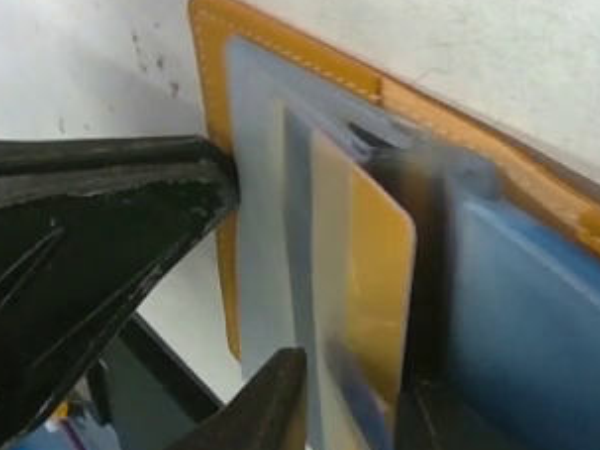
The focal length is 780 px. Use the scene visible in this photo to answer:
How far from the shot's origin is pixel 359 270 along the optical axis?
5.26 inches

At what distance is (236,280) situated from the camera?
201 millimetres

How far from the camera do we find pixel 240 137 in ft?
0.56

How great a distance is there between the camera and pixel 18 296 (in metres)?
0.17

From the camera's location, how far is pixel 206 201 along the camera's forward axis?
17.3 cm

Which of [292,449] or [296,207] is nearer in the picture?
[292,449]

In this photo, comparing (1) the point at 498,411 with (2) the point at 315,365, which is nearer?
(1) the point at 498,411

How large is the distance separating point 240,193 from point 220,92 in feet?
0.07

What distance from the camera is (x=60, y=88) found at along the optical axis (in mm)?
268

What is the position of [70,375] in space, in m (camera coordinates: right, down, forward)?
(-0.052, 0.034, 0.180)

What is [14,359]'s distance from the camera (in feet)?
0.58

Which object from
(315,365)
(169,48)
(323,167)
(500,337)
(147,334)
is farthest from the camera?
(147,334)

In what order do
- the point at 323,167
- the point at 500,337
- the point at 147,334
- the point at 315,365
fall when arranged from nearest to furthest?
the point at 500,337 < the point at 323,167 < the point at 315,365 < the point at 147,334

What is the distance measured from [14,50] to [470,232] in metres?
0.23

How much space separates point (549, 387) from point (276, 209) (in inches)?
2.90

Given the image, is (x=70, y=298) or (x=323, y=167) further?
(x=70, y=298)

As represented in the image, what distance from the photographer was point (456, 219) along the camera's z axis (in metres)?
0.12

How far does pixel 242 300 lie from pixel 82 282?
42mm

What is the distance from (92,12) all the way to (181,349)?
0.12 m

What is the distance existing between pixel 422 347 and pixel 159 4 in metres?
0.10

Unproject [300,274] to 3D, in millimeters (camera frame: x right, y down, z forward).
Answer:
(0, 10, 159)

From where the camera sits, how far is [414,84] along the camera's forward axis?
12.5 cm

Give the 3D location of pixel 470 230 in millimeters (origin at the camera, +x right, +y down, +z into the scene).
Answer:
(25, 1, 112)
